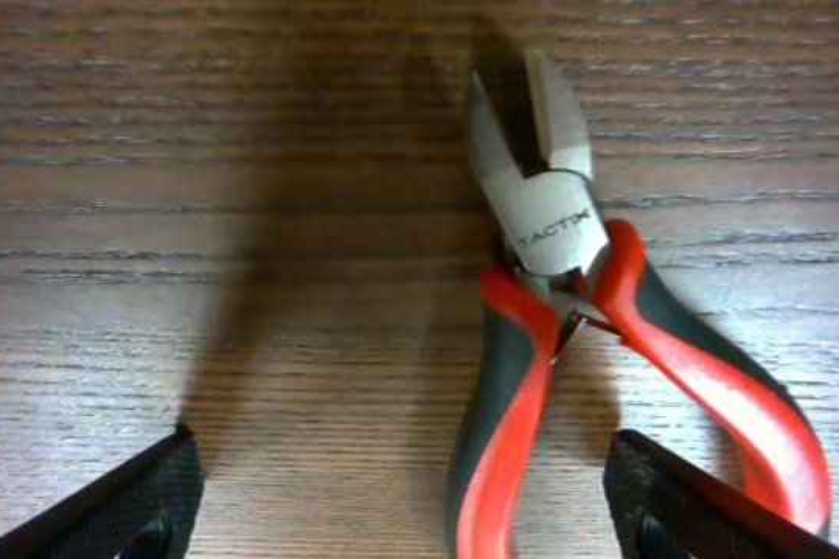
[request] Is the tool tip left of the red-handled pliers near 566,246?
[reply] yes
